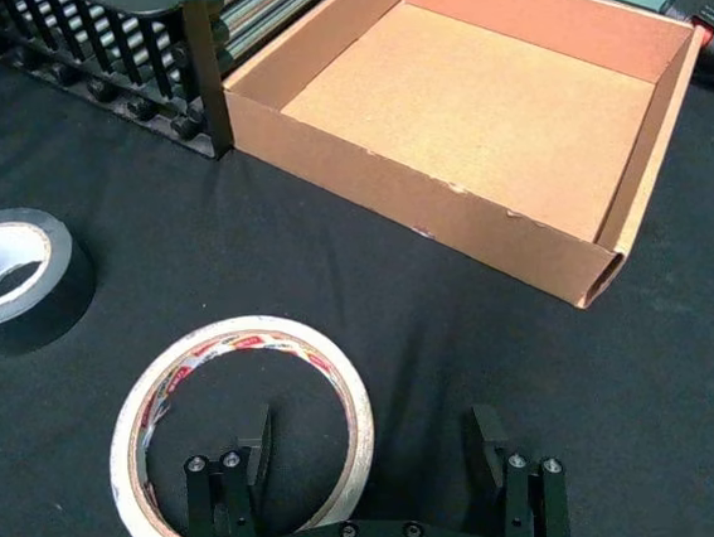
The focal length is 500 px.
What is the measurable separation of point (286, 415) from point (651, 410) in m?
0.143

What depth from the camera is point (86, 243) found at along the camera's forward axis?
0.769 feet

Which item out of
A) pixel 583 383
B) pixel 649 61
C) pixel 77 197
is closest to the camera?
pixel 583 383

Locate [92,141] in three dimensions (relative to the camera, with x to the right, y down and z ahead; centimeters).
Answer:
(-14.9, -7.1, 27.6)

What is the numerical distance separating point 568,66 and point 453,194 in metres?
0.185

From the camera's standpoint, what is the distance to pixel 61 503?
169mm

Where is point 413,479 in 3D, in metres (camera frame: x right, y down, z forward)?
(0.020, 0.075, 0.176)

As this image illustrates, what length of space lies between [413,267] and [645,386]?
0.350 ft

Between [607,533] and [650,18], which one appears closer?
[607,533]

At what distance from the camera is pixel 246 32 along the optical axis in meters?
0.255

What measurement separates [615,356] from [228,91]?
0.214 metres

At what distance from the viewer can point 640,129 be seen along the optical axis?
29.1 centimetres

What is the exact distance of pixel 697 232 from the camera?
248 mm

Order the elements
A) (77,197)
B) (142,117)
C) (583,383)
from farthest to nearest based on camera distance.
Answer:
(142,117)
(77,197)
(583,383)

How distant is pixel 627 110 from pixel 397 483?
0.863ft

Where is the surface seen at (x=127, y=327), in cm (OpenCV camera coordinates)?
(-9.7, 2.5, 20.9)

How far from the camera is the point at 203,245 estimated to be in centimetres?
23.5

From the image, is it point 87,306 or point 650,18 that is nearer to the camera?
point 87,306

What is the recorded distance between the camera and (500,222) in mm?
208

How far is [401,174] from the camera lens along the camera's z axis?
21.9 cm

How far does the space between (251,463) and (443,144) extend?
0.652ft

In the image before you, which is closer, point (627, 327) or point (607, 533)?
point (607, 533)

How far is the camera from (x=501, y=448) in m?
0.162
